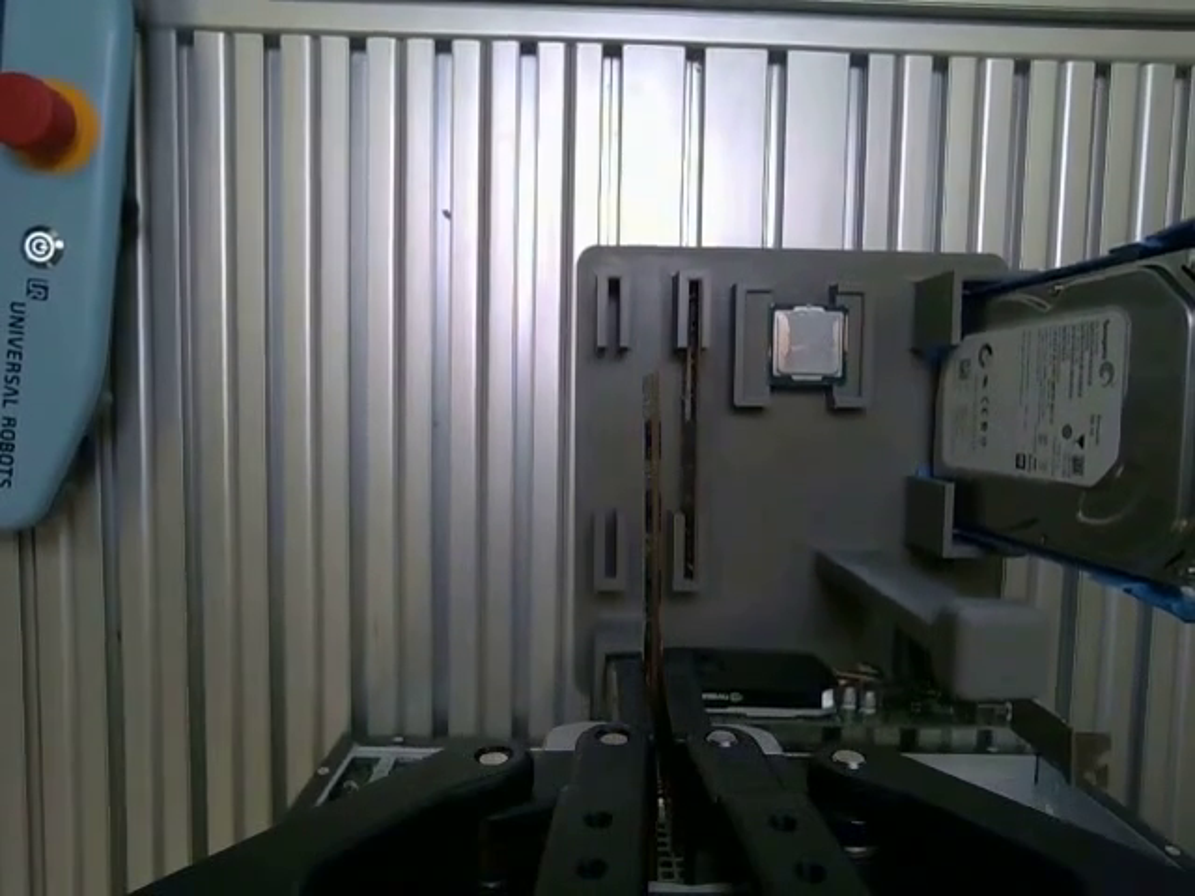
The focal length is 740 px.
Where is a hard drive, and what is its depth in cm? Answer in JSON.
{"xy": [1055, 420], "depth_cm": 26.4}
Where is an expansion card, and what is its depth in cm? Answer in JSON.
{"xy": [747, 682], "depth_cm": 29.1}
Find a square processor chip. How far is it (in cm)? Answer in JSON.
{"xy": [807, 344], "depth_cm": 33.7}
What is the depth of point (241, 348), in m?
0.345
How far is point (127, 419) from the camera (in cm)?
34.5
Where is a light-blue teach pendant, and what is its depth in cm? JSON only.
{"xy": [47, 280], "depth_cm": 30.4}
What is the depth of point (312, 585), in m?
0.353
